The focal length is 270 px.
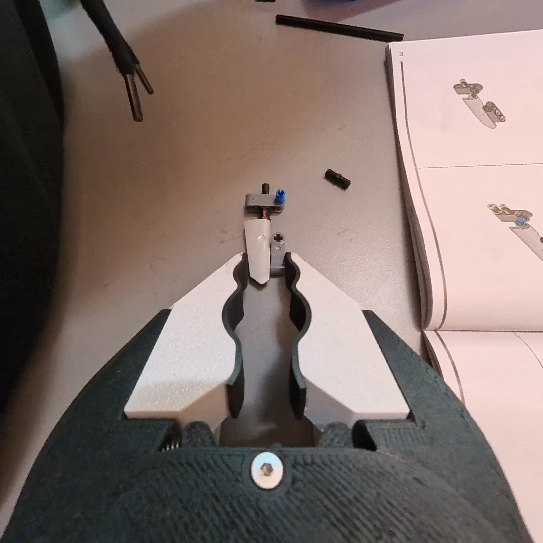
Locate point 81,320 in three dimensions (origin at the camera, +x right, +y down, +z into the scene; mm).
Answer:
(-112, 30, 158)

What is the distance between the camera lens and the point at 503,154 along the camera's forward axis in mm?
159

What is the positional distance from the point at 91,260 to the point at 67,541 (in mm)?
162

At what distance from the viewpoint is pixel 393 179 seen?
0.166 m

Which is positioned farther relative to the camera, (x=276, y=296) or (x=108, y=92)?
(x=108, y=92)

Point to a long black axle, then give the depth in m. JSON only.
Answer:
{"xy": [339, 28], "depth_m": 0.206}

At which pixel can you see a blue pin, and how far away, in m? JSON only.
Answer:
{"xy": [280, 196], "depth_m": 0.156}

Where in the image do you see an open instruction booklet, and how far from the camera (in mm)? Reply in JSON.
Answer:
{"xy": [504, 184], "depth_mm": 150}

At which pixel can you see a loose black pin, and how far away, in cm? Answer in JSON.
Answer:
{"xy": [337, 178], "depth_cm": 16.5}

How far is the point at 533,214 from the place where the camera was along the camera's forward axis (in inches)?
5.52

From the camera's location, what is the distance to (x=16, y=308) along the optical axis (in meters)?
0.141

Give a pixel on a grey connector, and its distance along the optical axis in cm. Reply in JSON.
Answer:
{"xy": [277, 251], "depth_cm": 15.5}

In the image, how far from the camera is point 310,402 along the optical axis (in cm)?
7.0

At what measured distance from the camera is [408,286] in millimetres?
145

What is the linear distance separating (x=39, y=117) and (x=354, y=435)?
240mm

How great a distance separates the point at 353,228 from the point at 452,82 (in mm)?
119

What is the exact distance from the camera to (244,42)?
0.216m

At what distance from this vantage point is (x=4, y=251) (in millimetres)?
143

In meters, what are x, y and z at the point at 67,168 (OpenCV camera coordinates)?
(-0.146, -0.073, 0.195)

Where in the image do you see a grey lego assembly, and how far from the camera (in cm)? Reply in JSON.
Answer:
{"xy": [258, 254], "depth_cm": 15.2}

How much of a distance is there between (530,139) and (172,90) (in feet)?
0.771

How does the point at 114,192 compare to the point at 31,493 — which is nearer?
the point at 31,493

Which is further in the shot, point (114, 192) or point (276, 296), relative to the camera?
point (114, 192)
